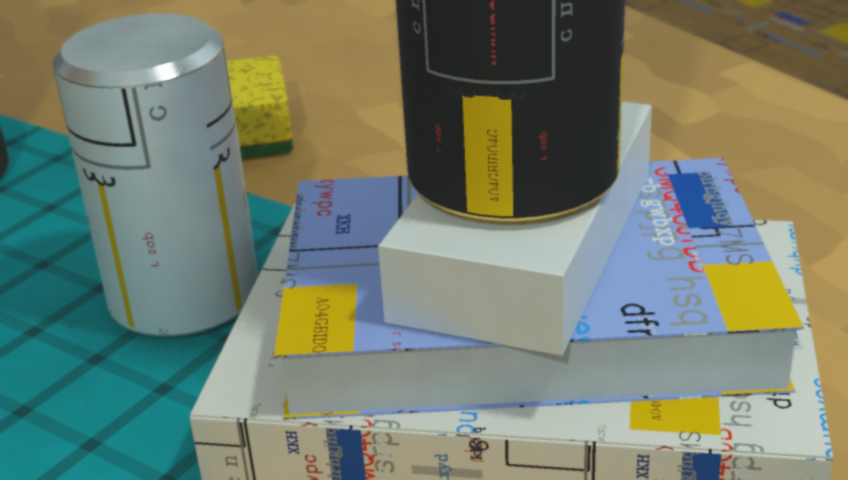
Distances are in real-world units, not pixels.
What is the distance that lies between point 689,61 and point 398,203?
313 millimetres

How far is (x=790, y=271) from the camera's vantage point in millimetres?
483

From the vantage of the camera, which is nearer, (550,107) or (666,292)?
(550,107)

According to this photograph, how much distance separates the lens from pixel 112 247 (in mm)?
499

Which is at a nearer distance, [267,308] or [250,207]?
[267,308]

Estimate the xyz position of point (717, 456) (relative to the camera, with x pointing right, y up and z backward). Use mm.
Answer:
(95, -70, -399)

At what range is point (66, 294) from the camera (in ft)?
1.818

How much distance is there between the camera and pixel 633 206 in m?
0.476

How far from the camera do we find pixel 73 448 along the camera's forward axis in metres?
0.464

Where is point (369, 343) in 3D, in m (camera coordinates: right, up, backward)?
(-0.018, -0.034, -0.411)

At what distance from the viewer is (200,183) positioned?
19.13 inches

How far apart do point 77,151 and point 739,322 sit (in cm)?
25.9

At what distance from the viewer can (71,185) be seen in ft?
2.105

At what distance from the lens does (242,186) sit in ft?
1.684

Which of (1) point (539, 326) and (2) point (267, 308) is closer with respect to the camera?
(1) point (539, 326)

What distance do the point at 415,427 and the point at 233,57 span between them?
1.382 feet

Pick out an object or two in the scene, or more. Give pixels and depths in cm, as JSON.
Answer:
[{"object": "book", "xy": [628, 343], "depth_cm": 41.0}]

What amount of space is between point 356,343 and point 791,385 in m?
0.149
